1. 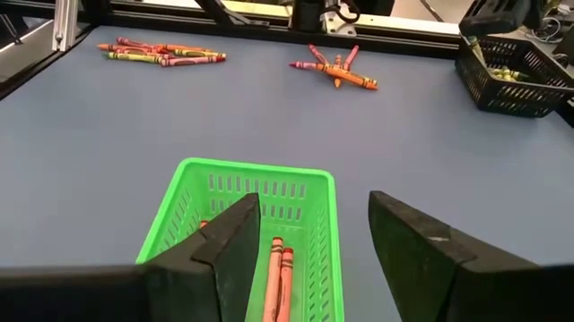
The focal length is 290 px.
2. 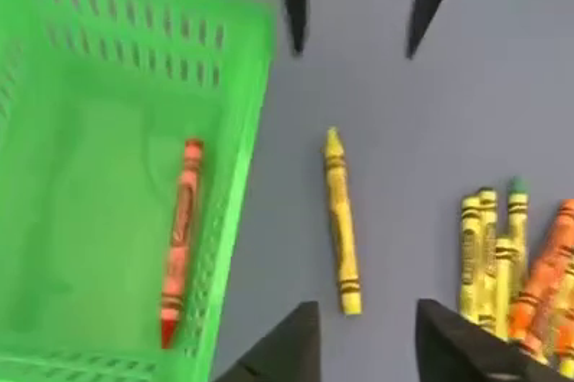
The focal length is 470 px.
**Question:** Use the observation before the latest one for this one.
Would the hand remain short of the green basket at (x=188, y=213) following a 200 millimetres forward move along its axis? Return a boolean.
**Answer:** false

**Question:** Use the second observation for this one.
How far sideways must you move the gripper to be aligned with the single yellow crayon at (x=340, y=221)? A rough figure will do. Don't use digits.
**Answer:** left: one millimetre

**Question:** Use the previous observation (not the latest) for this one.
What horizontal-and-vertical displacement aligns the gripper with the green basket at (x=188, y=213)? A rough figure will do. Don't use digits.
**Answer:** left: eighty-one millimetres, down: fifty-five millimetres

